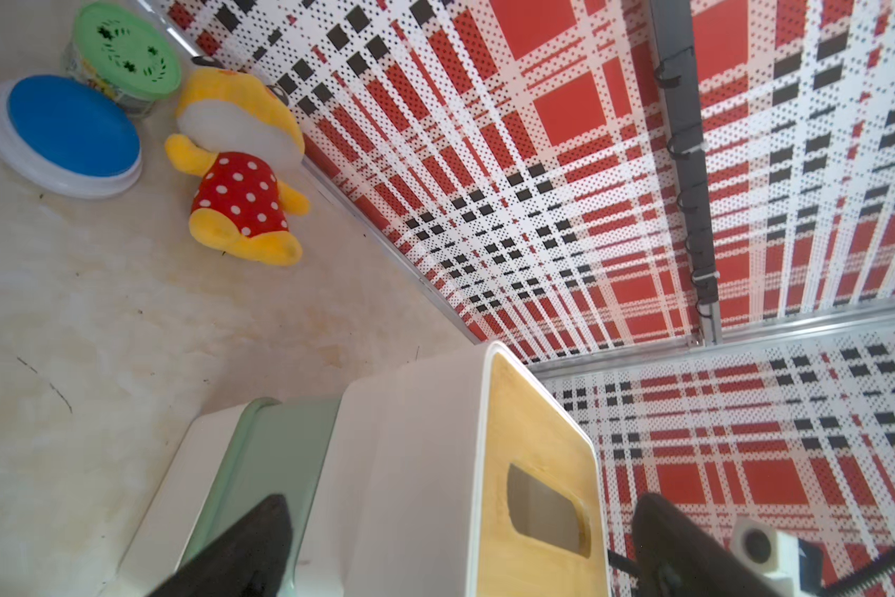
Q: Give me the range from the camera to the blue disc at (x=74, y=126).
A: approximately 27.8 centimetres
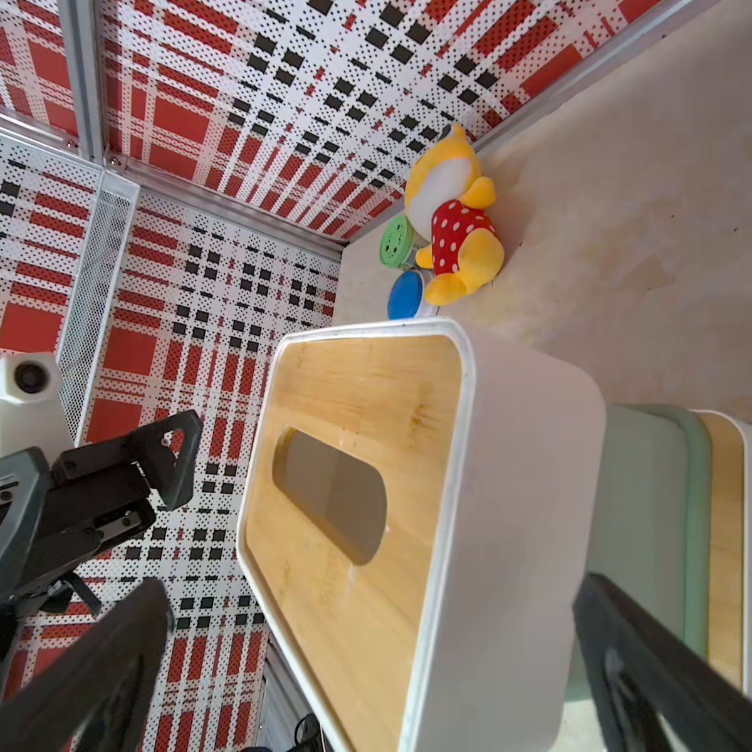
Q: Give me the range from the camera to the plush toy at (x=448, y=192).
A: approximately 46.9 centimetres
